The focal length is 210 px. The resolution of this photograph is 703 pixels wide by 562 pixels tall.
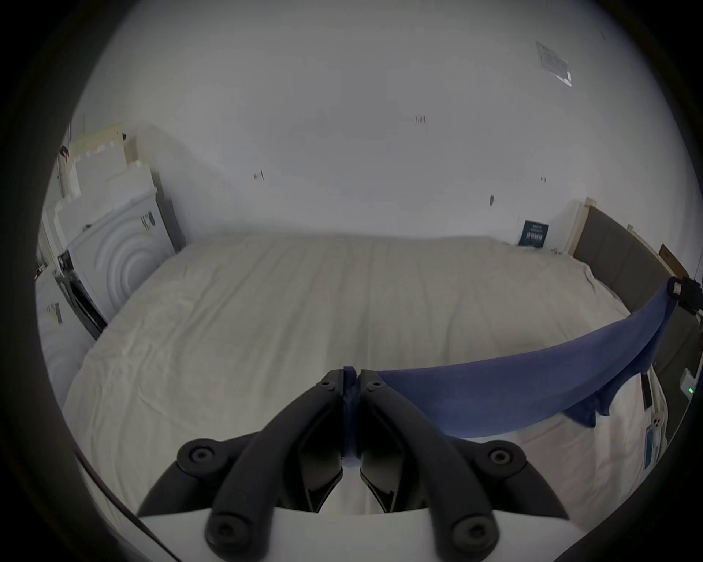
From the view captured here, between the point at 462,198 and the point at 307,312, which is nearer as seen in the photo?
the point at 307,312

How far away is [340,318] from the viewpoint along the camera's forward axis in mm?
448

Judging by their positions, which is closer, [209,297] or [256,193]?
[209,297]

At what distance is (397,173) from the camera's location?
700mm

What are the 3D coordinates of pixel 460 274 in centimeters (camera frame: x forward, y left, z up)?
(56.8, -32.5, 2.0)

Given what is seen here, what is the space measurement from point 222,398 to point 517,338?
0.62 meters

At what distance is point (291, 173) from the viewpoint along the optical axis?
734 mm

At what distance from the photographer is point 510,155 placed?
0.57m

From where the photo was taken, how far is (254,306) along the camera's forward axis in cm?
48.1

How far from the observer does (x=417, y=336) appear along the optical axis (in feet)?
1.31

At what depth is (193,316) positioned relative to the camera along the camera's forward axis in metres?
0.44

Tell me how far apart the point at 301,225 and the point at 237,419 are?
30.51 inches

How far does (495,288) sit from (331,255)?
520mm

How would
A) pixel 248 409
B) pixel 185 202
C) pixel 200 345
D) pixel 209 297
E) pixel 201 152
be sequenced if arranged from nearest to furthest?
pixel 248 409
pixel 200 345
pixel 209 297
pixel 201 152
pixel 185 202

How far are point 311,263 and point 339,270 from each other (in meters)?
0.10

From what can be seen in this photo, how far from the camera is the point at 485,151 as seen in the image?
1.925 feet

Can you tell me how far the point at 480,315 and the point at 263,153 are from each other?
927 mm

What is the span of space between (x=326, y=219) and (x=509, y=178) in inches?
31.70

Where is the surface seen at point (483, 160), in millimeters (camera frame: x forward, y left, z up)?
(611, -513, 471)

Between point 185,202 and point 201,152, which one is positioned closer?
point 201,152

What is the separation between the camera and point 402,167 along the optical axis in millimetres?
683

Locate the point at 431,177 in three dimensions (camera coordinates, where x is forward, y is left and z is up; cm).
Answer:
(69.1, -30.3, 39.8)

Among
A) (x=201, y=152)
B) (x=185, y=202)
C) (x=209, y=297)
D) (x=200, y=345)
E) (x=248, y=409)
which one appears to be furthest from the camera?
(x=185, y=202)
